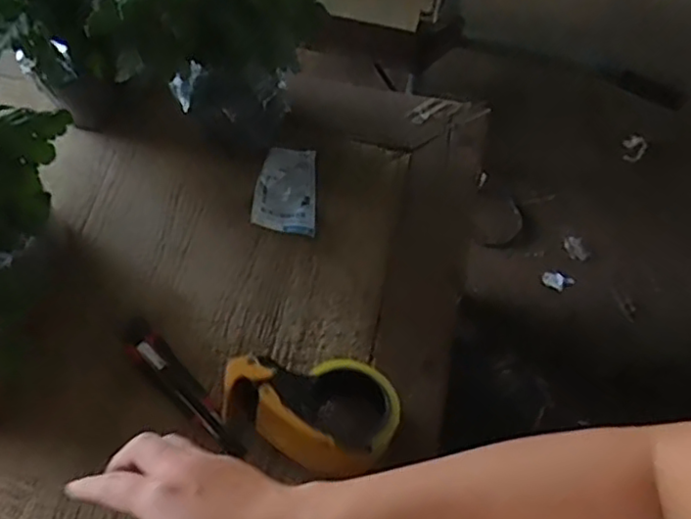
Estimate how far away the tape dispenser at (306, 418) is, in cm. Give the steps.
Opposite edges: (220, 412), (401, 418)
Real span across the view ~ 18.7 cm
Span in the image = sqrt((401 - 220)**2 + (418 - 412)**2) = 181 px
Focal length ~ 660 px
Depth = focal length * real span / span in the image = 660 * 18.7 / 181 = 68.2 cm
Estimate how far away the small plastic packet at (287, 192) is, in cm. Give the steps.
Opposite edges: (282, 147), (282, 233)
Real span across the view ~ 10.4 cm
Span in the image = 233 - 147 = 86 px
Depth = focal length * real span / span in the image = 660 * 10.4 / 86 = 79.8 cm
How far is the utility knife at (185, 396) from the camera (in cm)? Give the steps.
Opposite edges: (135, 340), (244, 453)
Real span across the view ~ 17.1 cm
Span in the image = sqrt((244 - 135)**2 + (453 - 340)**2) = 157 px
Depth = focal length * real span / span in the image = 660 * 17.1 / 157 = 71.9 cm
